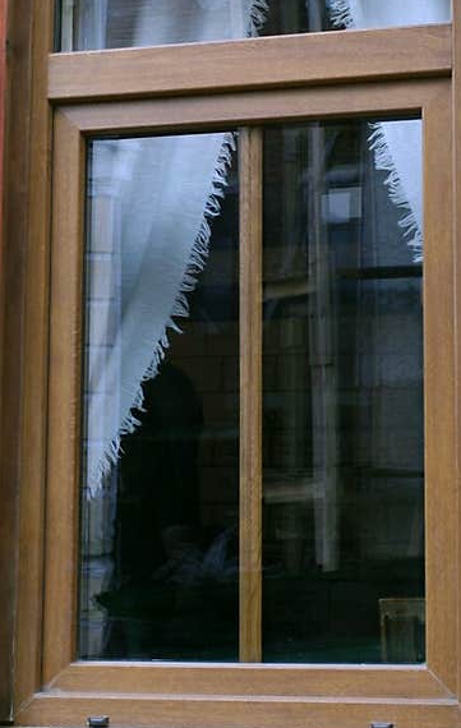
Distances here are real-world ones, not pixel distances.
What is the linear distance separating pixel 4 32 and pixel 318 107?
49cm

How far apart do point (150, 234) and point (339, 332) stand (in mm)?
340

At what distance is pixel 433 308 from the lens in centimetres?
271

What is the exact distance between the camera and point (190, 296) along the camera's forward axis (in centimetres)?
284

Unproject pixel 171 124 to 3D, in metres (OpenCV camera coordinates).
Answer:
(-0.09, -0.37, 2.84)

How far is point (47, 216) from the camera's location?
2.87 m

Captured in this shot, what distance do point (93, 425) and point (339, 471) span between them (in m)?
0.39

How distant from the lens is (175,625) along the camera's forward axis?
9.09 ft

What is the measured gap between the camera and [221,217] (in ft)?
9.30

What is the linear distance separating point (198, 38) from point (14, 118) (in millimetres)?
311

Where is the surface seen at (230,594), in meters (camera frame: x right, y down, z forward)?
(0.00, 0.34, 2.76)

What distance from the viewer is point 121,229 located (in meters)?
2.88

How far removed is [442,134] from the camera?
8.99 ft

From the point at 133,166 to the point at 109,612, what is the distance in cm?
69

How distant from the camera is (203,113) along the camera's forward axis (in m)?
2.83

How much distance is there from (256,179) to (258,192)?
20mm

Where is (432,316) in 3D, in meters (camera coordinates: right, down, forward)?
(0.30, -0.07, 2.71)

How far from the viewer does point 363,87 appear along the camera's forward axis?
2.77 m
